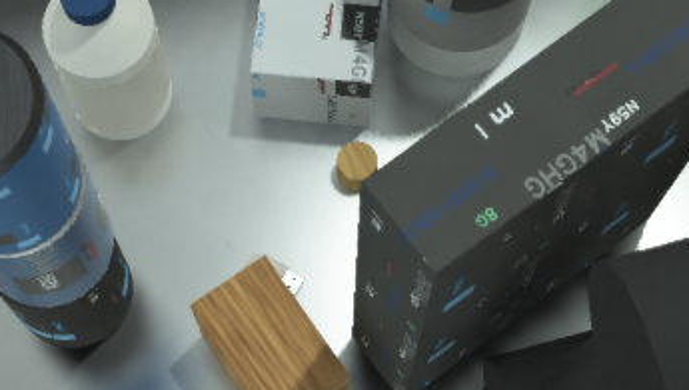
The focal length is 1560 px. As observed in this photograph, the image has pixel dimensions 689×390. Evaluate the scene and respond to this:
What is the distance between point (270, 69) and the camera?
0.92m

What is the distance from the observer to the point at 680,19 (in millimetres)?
682

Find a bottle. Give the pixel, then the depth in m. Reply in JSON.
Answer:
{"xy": [108, 53], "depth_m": 0.876}

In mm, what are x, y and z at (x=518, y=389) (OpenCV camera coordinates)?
(88, 99, 796)

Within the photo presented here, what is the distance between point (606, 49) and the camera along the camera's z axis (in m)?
0.68

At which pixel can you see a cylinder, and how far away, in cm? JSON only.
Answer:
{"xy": [356, 165], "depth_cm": 96.0}

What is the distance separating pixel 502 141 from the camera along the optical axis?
0.67 m

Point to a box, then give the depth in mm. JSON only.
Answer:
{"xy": [552, 163], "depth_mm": 662}

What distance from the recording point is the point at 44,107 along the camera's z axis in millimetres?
647

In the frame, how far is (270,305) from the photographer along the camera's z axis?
87.2cm

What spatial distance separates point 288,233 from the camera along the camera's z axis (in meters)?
0.97

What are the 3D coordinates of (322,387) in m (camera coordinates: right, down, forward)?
(-0.012, 0.106, 0.858)

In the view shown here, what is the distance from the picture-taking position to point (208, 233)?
968 mm
